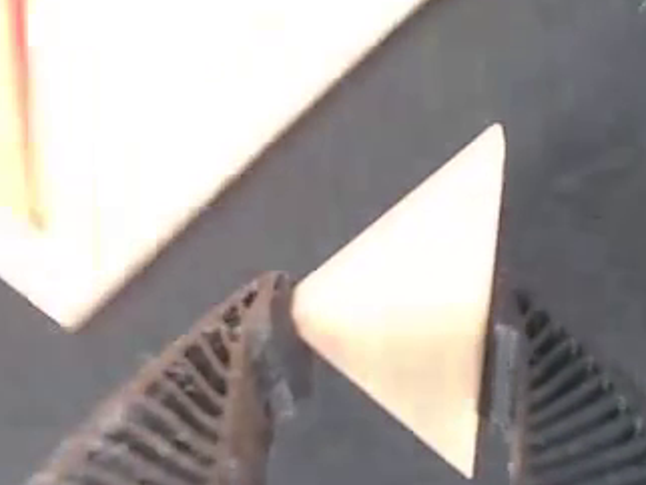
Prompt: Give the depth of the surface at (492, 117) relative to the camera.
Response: approx. 15.1 centimeters

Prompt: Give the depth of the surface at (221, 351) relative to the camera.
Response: approx. 11.5 centimeters

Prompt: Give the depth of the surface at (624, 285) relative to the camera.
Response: approx. 16.3 centimeters

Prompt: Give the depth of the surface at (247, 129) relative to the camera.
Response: approx. 15.3 centimeters

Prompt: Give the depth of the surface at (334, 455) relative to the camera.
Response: approx. 18.3 centimeters

